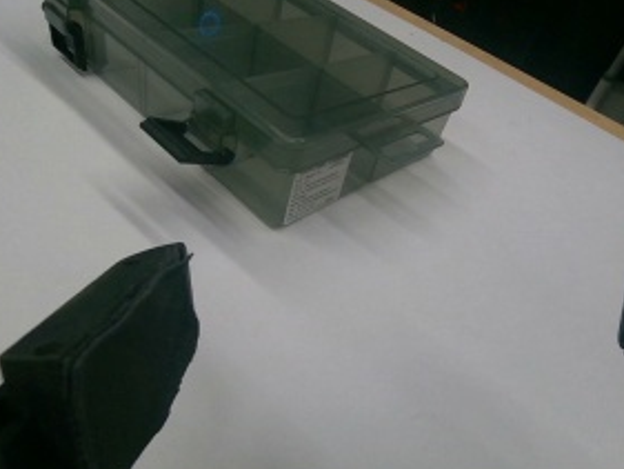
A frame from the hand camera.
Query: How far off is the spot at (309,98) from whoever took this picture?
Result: roughly 8.7 in
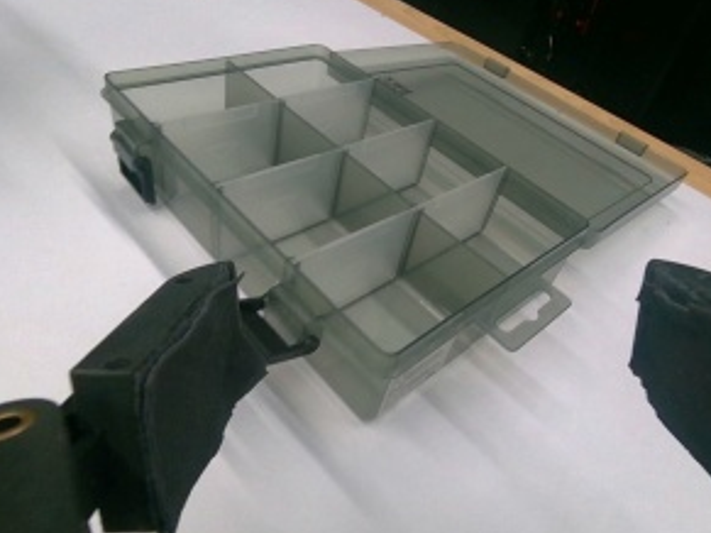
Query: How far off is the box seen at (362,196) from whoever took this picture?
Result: roughly 9.5 in
